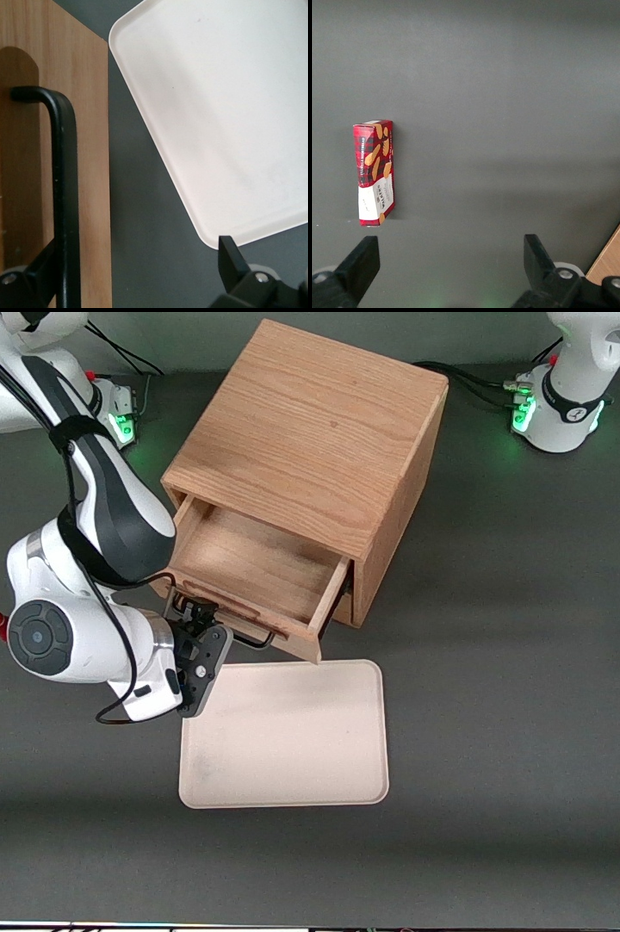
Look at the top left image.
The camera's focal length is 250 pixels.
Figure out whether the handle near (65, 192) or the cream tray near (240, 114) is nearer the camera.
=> the handle
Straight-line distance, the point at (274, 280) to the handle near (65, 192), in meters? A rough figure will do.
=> 0.10 meters
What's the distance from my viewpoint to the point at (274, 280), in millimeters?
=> 95 millimeters
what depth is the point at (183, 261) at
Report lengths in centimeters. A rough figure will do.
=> 39 centimeters
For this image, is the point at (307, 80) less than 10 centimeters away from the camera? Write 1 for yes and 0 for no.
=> 0
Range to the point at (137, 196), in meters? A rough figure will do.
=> 0.41 meters
